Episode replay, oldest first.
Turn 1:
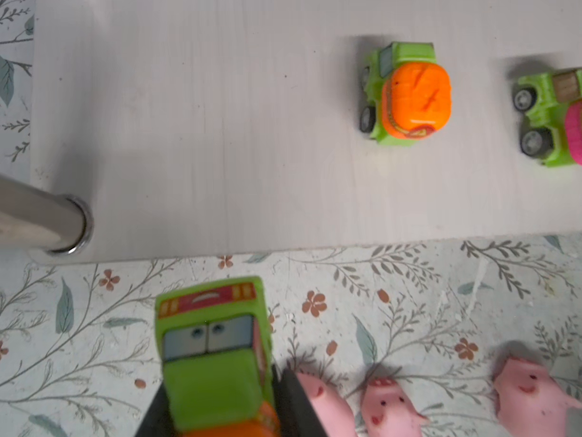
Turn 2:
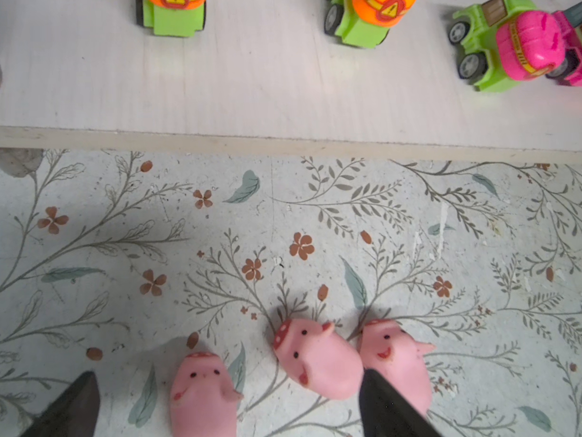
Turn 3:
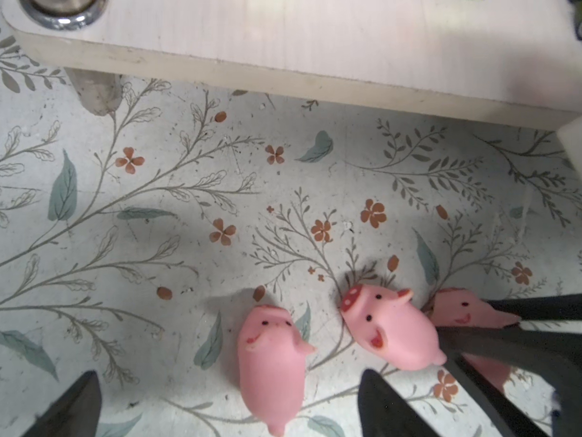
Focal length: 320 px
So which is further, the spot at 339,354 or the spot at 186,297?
the spot at 339,354
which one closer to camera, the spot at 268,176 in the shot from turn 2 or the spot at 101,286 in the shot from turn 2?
the spot at 101,286 in the shot from turn 2
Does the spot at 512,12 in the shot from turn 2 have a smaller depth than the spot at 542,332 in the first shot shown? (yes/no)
yes
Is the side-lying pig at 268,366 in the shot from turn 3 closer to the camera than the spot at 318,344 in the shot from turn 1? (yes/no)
yes
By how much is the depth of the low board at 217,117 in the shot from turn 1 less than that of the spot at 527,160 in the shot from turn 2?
5.6cm
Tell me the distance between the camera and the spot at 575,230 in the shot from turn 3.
about 26.2cm
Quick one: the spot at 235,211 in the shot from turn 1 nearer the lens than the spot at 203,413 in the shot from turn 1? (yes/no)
no
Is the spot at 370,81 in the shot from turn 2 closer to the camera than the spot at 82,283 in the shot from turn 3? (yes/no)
no
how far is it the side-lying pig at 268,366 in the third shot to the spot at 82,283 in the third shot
about 9.5cm
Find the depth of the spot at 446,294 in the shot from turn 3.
about 20.4cm
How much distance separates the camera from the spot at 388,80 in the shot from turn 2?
about 18.0cm
